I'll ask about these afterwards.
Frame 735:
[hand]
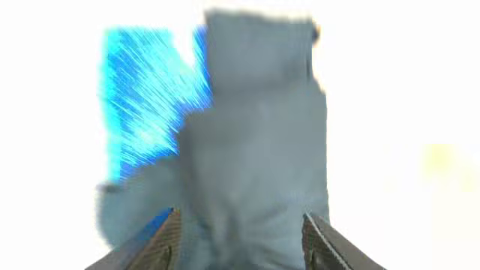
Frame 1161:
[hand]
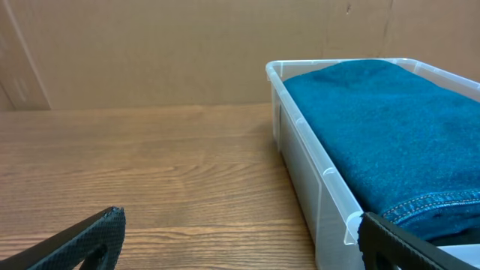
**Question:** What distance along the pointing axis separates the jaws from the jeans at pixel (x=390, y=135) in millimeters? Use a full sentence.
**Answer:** The forward offset of the jeans at pixel (x=390, y=135) from the gripper's fingertips along the gripper's axis is 154 millimeters.

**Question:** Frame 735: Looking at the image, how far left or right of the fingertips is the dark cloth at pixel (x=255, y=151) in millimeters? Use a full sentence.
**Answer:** The left/right gap between the gripper fingers and the dark cloth at pixel (x=255, y=151) measures 19 millimeters to the right.

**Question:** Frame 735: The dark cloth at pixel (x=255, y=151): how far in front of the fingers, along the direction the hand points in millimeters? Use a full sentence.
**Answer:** The approach-axis offset between the TCP and the dark cloth at pixel (x=255, y=151) is 201 millimeters.

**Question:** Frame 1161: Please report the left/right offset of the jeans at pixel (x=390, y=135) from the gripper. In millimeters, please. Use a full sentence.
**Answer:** The lateral move that lines the hand up with the jeans at pixel (x=390, y=135) is 155 millimeters to the right.

